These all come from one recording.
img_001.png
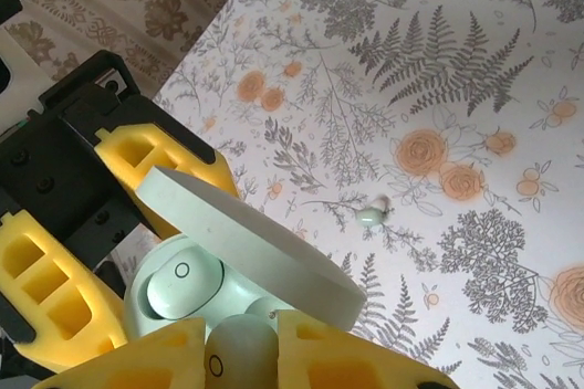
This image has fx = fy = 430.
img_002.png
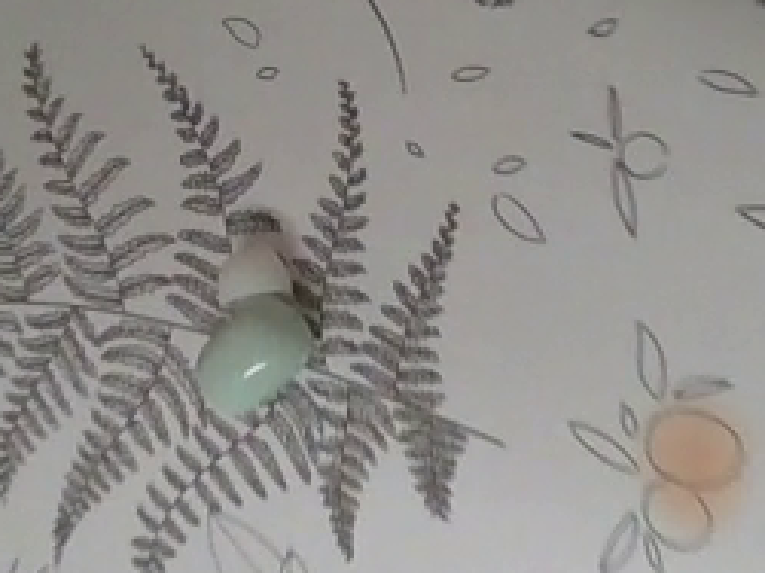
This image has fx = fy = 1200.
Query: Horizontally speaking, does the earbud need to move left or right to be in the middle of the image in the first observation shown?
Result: right
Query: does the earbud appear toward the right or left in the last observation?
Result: left
